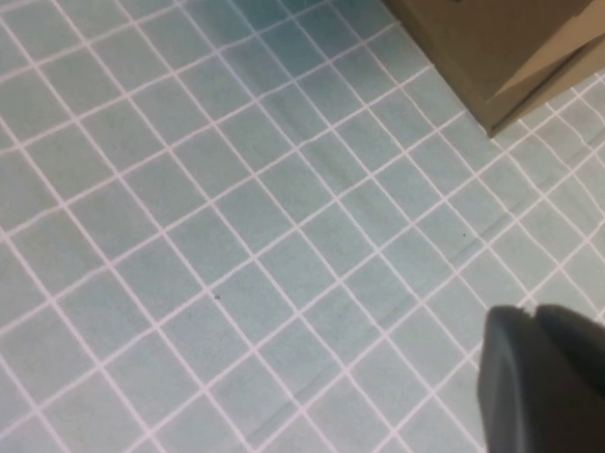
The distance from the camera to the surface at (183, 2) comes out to 48.2 centimetres.
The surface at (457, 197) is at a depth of 49.1 centimetres.
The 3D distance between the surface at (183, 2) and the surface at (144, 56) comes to 6.1 centimetres.
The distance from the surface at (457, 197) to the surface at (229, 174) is 18.0 centimetres.
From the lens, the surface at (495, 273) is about 47.2 centimetres away.
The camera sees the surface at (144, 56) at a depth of 45.2 centimetres.
